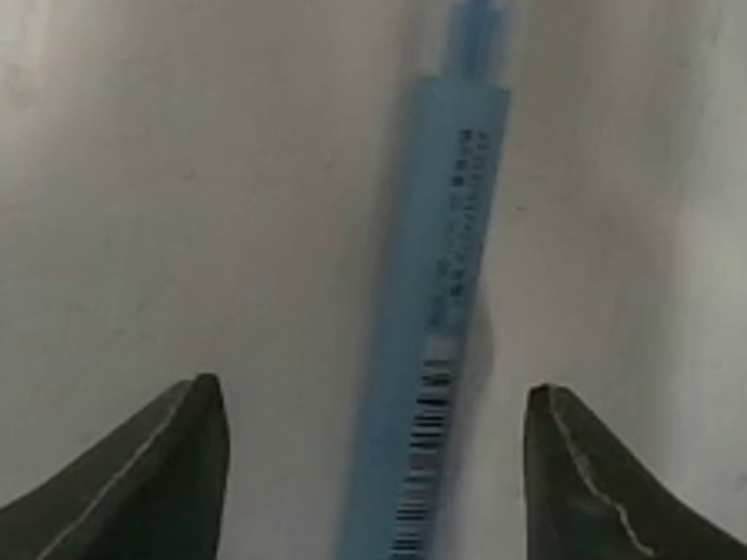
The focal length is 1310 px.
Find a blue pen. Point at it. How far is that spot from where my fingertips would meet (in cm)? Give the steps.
Where the fingertips would meet: pixel (369, 415), depth ≈ 14.9 cm
Blue pen: pixel (458, 101), depth ≈ 14.9 cm
Ahead = object depth - fingertip depth = 14.9 - 14.9 = 0.0 cm
Right of the fingertips ≈ 1.0 cm
Down from the fingertips ≈ -3.6 cm
Total distance = √(ahead² + right² + down²) = √(0.0² + 1.0² + (-3.6)²) = 3.7 cm
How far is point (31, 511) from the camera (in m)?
0.104
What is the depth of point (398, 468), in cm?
15.4
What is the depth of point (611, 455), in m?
0.120
